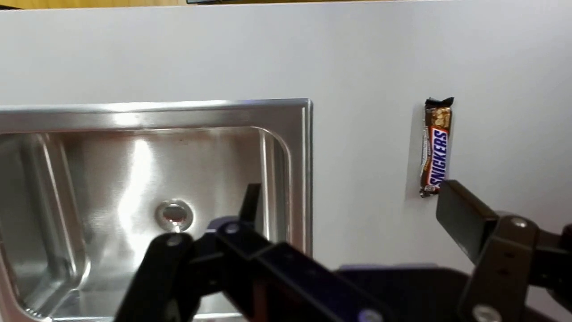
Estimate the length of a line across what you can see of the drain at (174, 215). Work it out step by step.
Real span ≈ 6.7 cm
Edges: (155, 215), (192, 215)
Span in the image = 192 − 155 = 37 px
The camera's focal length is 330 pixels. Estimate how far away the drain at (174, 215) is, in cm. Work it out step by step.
Distance from the camera = focal length × real span ÷ span in the image = 330 × 6.7 ÷ 37 = 59.8 cm
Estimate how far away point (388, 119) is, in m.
0.419
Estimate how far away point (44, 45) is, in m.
0.397
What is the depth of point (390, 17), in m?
0.386
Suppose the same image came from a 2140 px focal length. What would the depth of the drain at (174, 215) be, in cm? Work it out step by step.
Distance from the camera = focal length × real span ÷ span in the image = 2140 × 6.7 ÷ 37 = 387.5 cm
